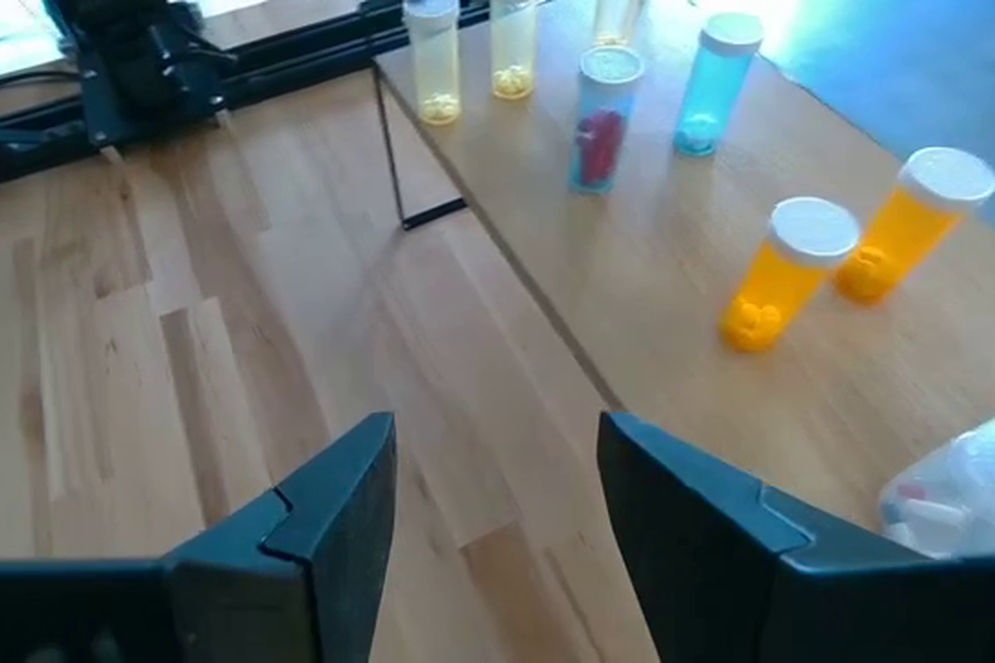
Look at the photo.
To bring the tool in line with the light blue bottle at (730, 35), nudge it right.
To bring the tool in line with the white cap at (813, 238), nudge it right.
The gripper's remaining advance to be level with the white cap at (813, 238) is 9 centimetres.
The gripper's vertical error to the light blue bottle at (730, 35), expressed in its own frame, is 9 centimetres up.
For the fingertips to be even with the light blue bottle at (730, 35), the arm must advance 18 centimetres.
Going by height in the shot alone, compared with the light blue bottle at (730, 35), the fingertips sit lower.
